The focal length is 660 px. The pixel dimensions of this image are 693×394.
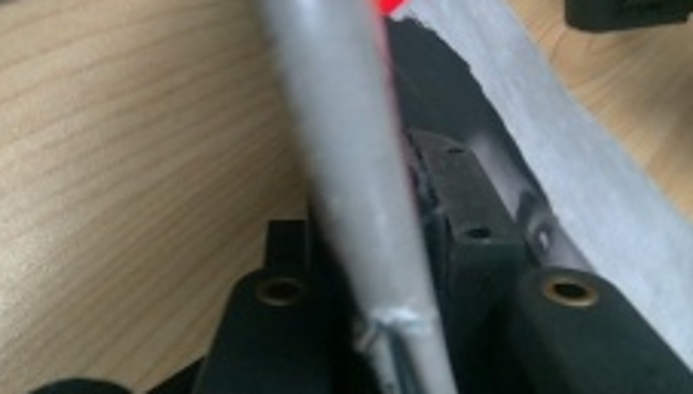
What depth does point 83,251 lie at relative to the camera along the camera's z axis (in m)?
0.141

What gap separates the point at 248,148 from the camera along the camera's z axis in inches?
6.82

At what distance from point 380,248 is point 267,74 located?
0.129 metres

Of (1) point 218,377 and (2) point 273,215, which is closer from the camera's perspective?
(1) point 218,377

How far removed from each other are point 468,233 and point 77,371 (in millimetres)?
90

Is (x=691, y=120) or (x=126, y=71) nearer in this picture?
(x=126, y=71)

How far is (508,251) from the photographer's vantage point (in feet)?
0.256

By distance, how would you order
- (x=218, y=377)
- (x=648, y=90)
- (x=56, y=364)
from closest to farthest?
(x=218, y=377) → (x=56, y=364) → (x=648, y=90)

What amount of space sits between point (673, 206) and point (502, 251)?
0.197 meters

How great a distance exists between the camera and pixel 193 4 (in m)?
0.184

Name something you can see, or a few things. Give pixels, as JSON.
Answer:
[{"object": "magazine", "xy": [309, 71]}]

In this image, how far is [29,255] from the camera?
13.5 cm

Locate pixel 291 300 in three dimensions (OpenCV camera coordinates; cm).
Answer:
(-0.6, 1.2, 7.5)

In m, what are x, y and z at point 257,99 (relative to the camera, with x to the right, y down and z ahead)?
(-0.025, -0.027, 0.182)

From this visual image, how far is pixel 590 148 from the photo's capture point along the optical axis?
0.776ft

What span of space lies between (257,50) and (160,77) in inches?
1.29

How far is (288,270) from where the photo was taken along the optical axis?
0.265 ft

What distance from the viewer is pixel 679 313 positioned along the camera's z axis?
0.223 m
